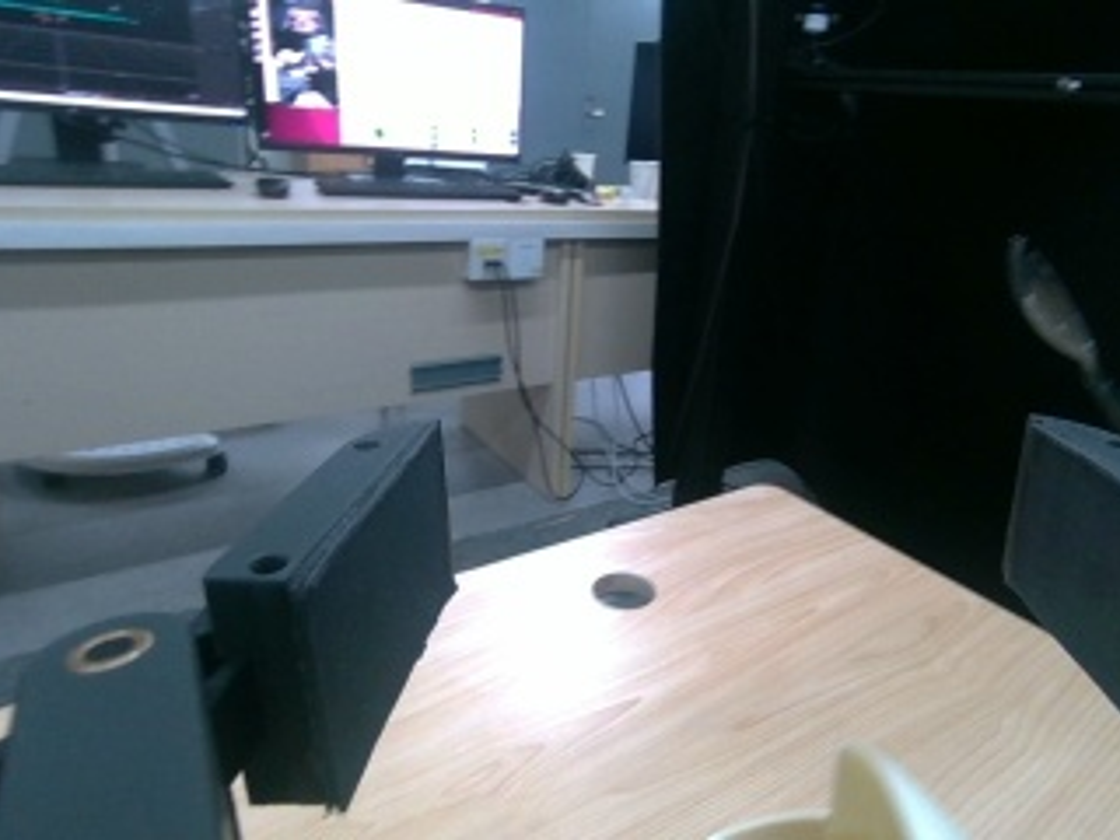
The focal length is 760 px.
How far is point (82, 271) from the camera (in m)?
1.194
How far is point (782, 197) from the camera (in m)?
1.555
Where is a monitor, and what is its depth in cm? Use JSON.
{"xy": [386, 78], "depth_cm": 165.8}
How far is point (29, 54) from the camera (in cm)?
134.7
